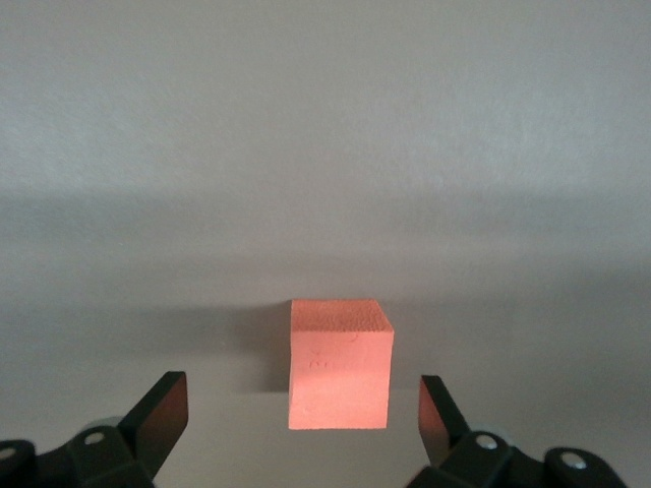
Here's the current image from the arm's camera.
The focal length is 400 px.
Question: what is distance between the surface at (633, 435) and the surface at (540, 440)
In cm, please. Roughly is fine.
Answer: About 8cm

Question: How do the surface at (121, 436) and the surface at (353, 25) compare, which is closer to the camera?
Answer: The surface at (121, 436)

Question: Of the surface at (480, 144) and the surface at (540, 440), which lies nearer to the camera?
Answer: The surface at (480, 144)

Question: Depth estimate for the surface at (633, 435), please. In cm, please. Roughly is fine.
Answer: About 31cm

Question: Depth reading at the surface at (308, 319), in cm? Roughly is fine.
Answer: About 24cm

